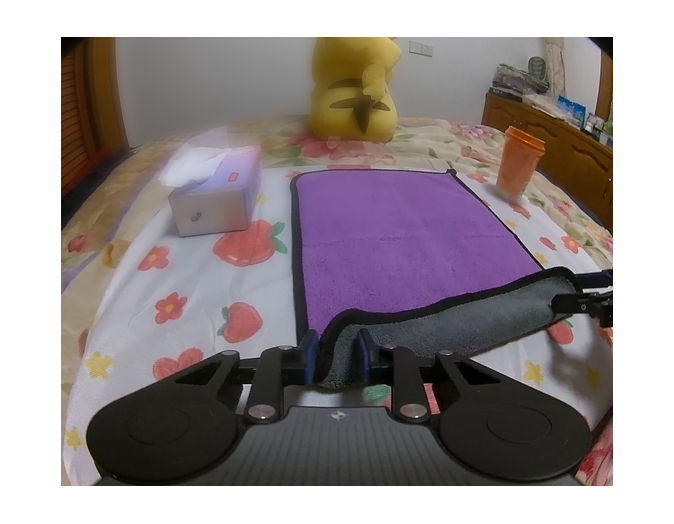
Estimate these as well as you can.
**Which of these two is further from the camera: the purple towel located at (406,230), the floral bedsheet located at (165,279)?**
the purple towel

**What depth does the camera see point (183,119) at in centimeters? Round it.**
117 cm

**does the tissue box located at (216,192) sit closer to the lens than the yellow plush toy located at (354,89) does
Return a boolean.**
true

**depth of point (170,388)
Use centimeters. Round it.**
6 cm

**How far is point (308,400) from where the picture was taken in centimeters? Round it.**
15 cm

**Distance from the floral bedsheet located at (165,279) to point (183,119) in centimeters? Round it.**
161 cm

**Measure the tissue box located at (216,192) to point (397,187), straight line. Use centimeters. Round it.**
25 cm

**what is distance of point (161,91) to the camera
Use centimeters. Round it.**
98 cm

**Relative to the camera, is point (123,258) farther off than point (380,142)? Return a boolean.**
false

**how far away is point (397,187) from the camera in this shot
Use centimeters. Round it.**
36 cm

